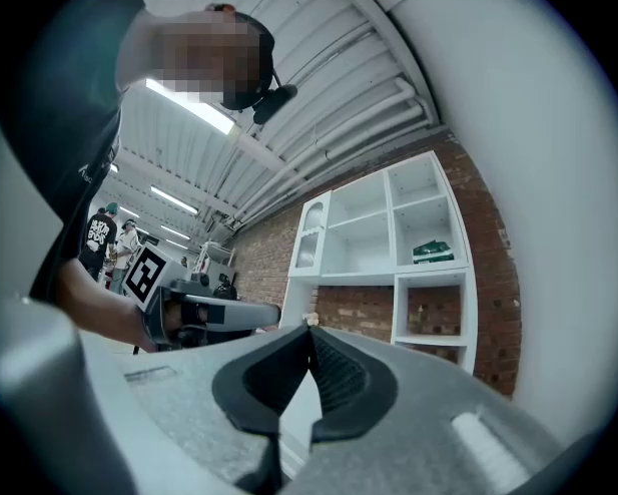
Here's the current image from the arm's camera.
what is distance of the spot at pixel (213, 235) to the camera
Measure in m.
about 4.39 m
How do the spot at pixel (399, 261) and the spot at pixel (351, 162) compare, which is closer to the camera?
the spot at pixel (399, 261)
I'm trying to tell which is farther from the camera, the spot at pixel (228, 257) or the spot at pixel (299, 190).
the spot at pixel (228, 257)
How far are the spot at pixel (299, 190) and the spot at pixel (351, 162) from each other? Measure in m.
about 0.84 m
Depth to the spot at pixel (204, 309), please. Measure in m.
about 0.14 m
